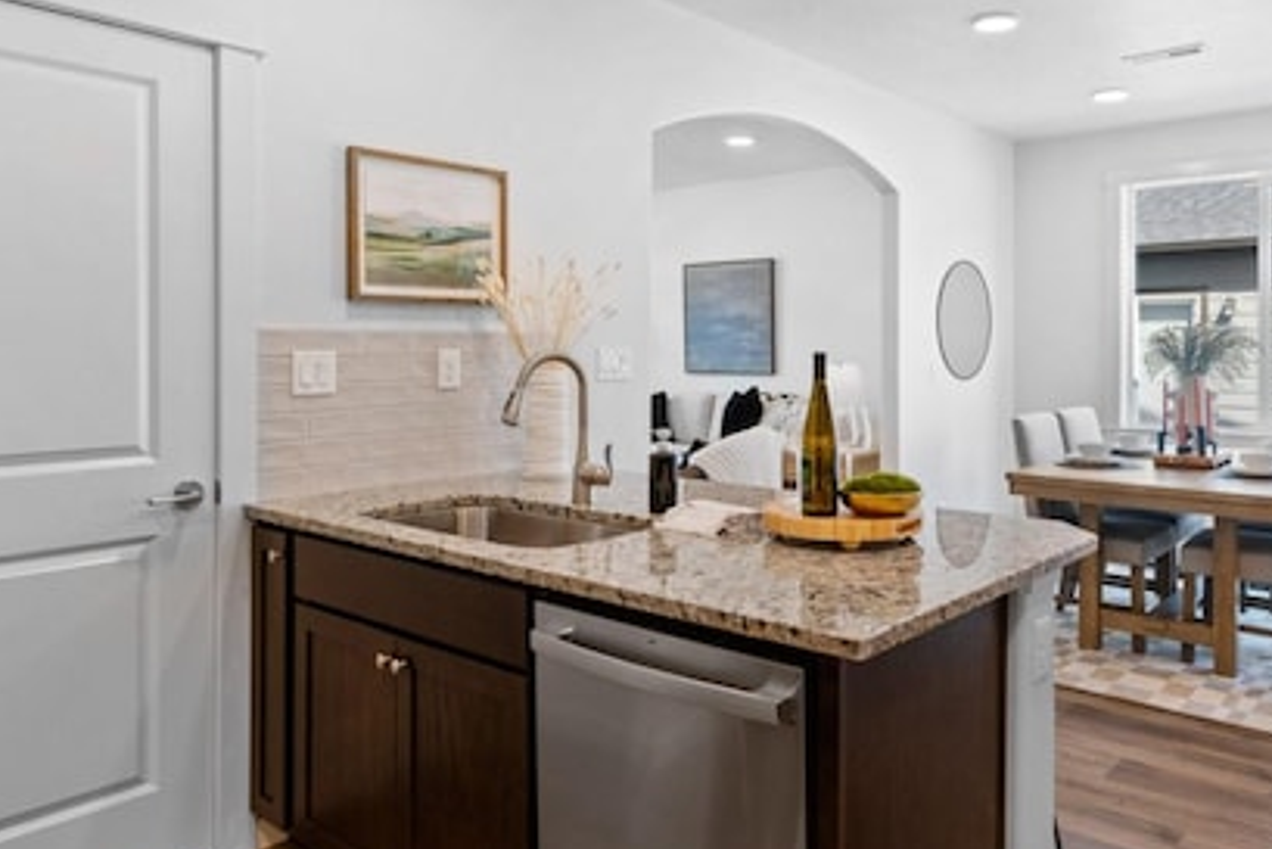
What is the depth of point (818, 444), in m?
2.035
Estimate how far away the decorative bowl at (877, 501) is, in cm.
199.1
